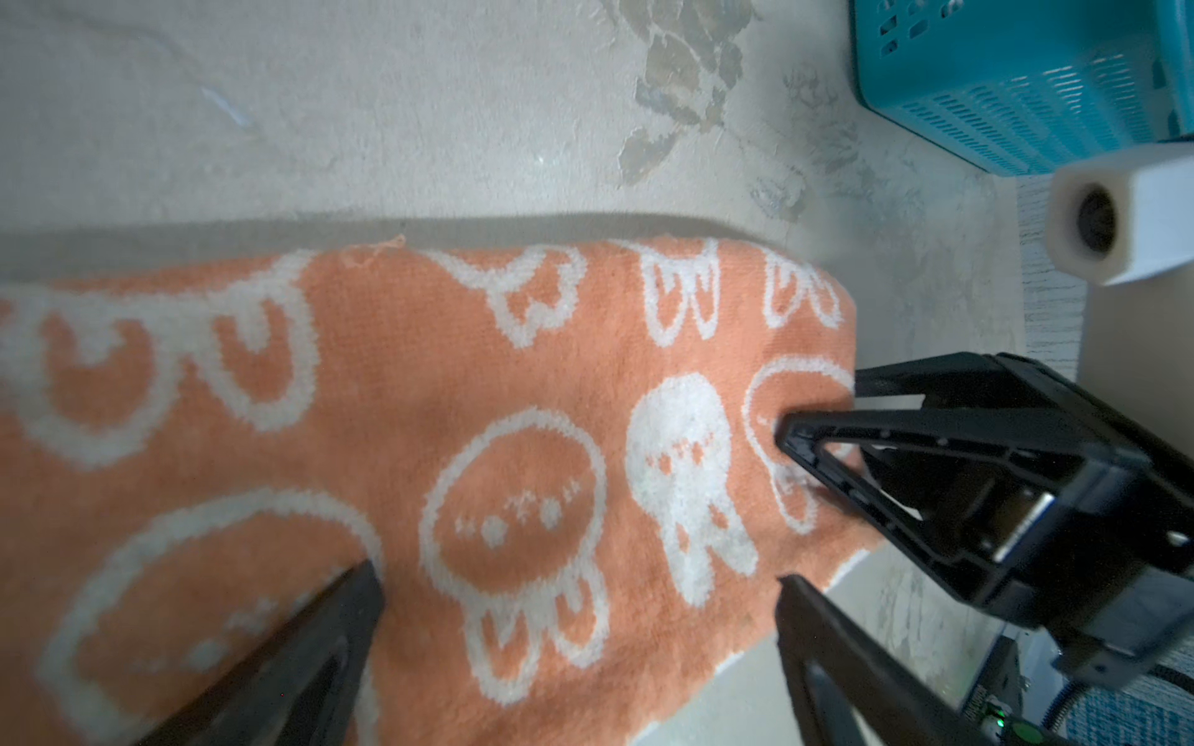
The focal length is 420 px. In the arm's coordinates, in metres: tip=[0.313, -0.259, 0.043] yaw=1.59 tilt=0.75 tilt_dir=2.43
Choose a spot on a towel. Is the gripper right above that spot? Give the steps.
Towel: at (451, 420)
Going straight down, the gripper lands at: (540, 577)
Offset right in the image: about -0.022 m
Offset up in the image: about 0.037 m
Image right, in the arm's axes = (cos(yaw), sin(yaw)) = (cos(1.59), sin(1.59)) = (-0.019, 1.000)
Image up, in the arm's axes = (-sin(yaw), cos(yaw)) = (-1.000, -0.019)
Move = offset right * image right + offset up * image up = -0.022 * (-0.019, 1.000) + 0.037 * (-1.000, -0.019) = (-0.037, -0.023) m
Target = tip + move = (0.313, -0.259) + (-0.037, -0.023) = (0.276, -0.282) m
Length of the move = sqrt((-0.037)^2 + (-0.023)^2) = 0.044 m
Lined up (within 0.02 m)? 0.044 >= 0.02, so no
